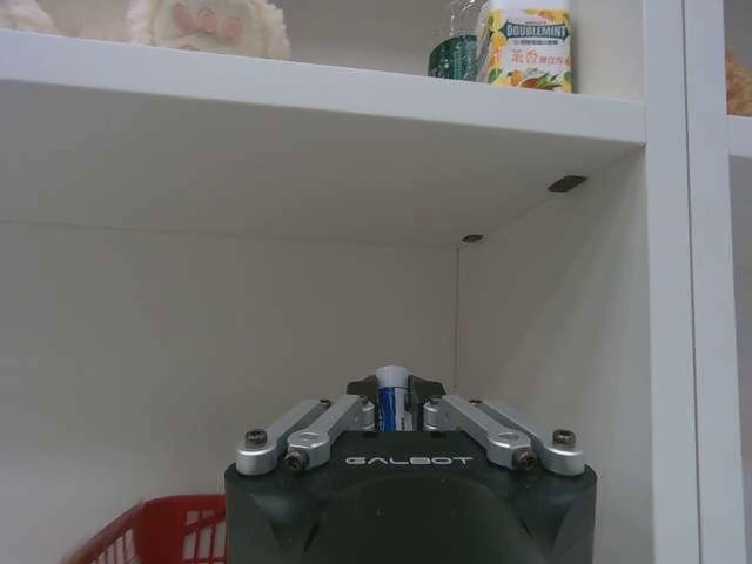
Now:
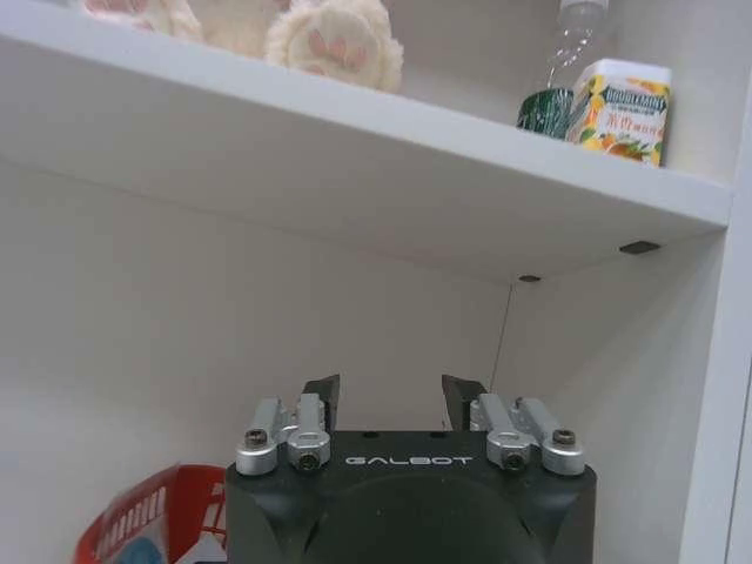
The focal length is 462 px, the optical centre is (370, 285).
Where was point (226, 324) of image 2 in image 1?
[168, 344]
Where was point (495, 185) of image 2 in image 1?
[403, 141]
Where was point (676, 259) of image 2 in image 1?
[603, 188]
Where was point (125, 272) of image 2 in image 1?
[45, 309]
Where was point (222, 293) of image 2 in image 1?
[158, 312]
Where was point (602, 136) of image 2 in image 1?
[509, 74]
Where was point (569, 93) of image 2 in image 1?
[472, 38]
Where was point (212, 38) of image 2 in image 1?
[80, 32]
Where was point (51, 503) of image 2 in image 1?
out of view
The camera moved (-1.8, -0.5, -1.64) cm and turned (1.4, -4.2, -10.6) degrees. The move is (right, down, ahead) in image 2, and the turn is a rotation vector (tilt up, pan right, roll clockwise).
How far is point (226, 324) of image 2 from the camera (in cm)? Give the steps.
Same point in image 1: (168, 344)
Lens distortion: small
With the camera's turn undone = (168, 344) rotated by (-1.4, 4.2, 10.6) degrees = (198, 319)
Disparity in x = 198 - 226 = -28 px
Pixels from centre = 198 - 370 = -172 px
Depth = (focal length * move right - pixels from centre * move ahead) / disparity = (462 * (-1.8) - (-172) * (-1.64)) / (-28) = (-831.6 - 282.08) / (-28) = -1113.68 / (-28) = 39.8 cm
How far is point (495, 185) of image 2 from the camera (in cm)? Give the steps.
Same point in image 1: (403, 141)
Lens distortion: small
With the camera's turn undone = (403, 141) rotated by (-1.4, 4.2, 10.6) degrees = (462, 164)
Disparity in x = 462 - 495 = -33 px
Pixels from centre = 462 - 370 = 92 px
Depth = (focal length * move right - pixels from centre * move ahead) / disparity = (462 * (-1.8) - 92 * (-1.64)) / (-33) = (-831.6 - (-150.88)) / (-33) = -680.72 / (-33) = 20.6 cm
